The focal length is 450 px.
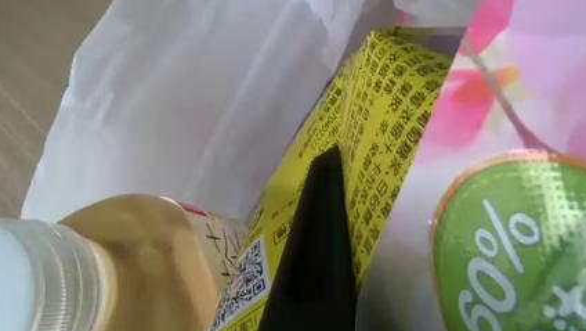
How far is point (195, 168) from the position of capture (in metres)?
0.27

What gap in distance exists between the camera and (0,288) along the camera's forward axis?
95mm

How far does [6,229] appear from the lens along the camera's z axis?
10.1 centimetres

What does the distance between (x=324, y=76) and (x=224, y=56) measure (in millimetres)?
60

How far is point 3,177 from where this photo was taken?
347 millimetres

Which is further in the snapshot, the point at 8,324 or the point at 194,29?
the point at 194,29

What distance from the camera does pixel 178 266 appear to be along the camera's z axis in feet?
0.45

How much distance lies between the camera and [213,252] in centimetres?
14.8

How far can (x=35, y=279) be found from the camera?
9.8 cm

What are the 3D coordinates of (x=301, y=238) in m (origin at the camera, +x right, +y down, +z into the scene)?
(0.002, 0.014, 0.086)

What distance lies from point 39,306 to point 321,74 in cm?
19.6

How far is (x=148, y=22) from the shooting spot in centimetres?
27.0

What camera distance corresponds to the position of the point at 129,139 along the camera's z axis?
0.26 metres

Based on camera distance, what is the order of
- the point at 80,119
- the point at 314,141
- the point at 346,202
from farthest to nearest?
1. the point at 80,119
2. the point at 314,141
3. the point at 346,202

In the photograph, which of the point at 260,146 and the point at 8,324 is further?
the point at 260,146

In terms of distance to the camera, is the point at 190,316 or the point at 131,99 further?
the point at 131,99

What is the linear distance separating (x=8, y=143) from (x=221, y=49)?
0.654 ft

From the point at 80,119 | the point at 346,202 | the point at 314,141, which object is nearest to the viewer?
the point at 346,202

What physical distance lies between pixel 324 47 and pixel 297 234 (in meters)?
0.19

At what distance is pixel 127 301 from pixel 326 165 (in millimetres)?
67

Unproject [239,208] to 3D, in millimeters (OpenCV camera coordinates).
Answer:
(-31, 25, 266)

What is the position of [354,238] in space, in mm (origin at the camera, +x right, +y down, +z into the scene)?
(12, 14, 84)
